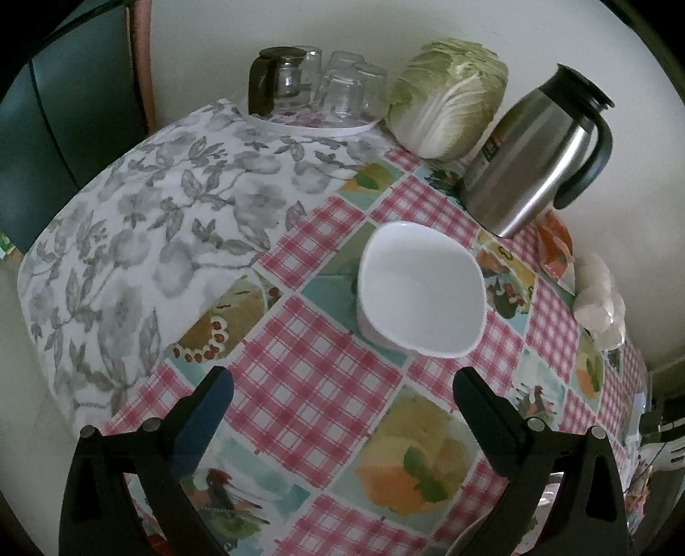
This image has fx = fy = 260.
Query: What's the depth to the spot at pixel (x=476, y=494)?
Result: about 7.1 in
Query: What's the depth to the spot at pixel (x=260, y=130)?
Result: about 13.0 in
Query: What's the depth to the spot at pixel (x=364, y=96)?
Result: about 12.8 in
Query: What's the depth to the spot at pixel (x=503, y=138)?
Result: about 9.6 in
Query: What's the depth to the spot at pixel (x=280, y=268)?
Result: about 9.5 in
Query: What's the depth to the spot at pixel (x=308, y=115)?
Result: about 13.8 in
